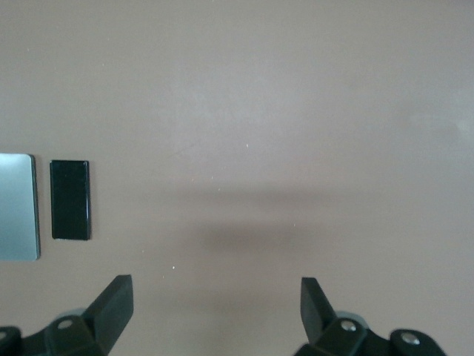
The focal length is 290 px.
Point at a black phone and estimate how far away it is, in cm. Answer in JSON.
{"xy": [69, 174], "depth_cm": 54.8}
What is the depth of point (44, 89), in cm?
53.4
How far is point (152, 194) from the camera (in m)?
0.559
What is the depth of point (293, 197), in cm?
55.9
